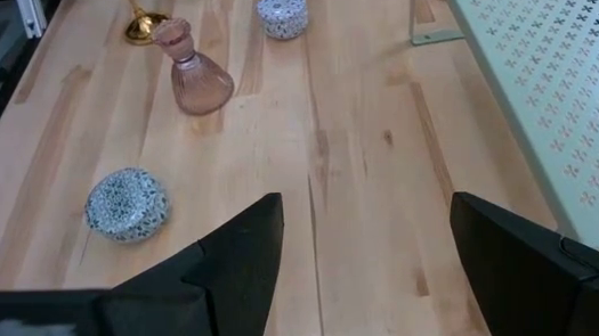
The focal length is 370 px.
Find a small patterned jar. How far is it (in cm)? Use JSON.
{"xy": [282, 3], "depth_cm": 44.8}
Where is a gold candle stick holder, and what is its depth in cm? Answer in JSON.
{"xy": [138, 32], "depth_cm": 49.9}
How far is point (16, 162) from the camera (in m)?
0.398
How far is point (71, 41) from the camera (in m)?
0.511
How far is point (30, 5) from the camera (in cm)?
51.9
